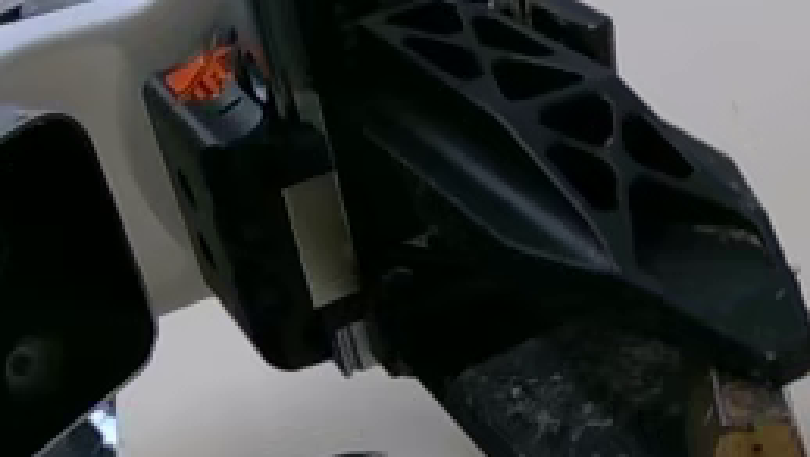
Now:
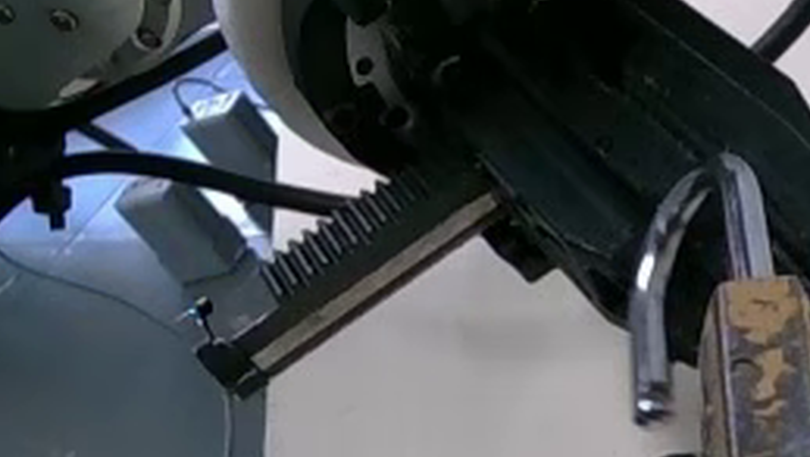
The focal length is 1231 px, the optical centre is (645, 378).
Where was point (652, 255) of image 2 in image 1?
moved
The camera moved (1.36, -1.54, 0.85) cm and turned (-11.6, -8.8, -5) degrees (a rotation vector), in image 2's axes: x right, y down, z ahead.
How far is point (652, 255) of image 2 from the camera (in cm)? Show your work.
In image 1: it moved, so can't triangulate
Depth by eye ≈ 12.0 cm
